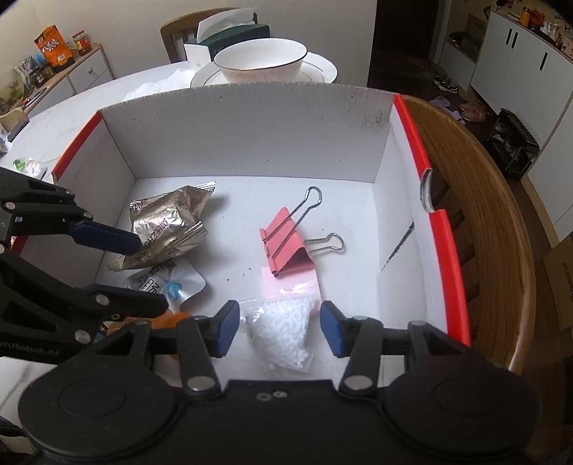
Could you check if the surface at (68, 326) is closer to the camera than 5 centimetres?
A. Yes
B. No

B.

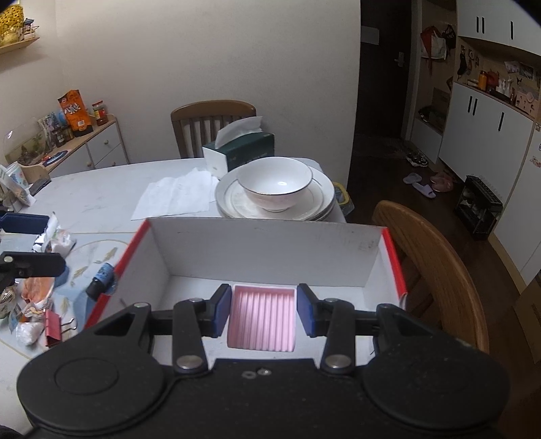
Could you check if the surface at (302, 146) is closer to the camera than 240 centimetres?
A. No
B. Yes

B.

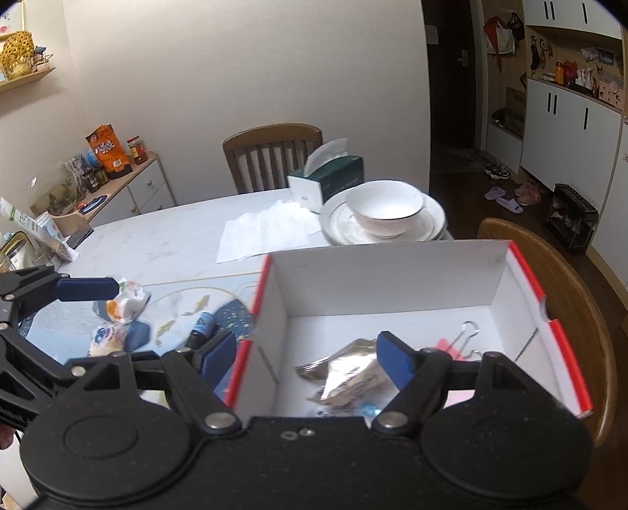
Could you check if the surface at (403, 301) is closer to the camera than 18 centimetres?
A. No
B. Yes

A.

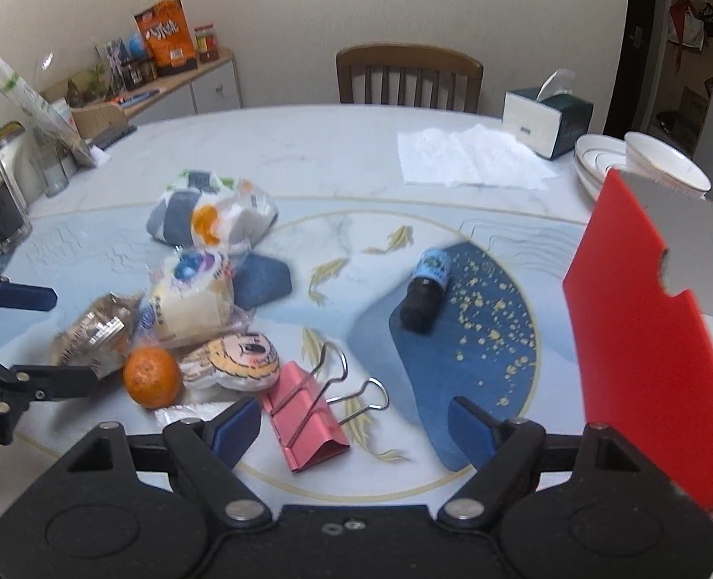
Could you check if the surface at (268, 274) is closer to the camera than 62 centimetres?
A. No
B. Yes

B.

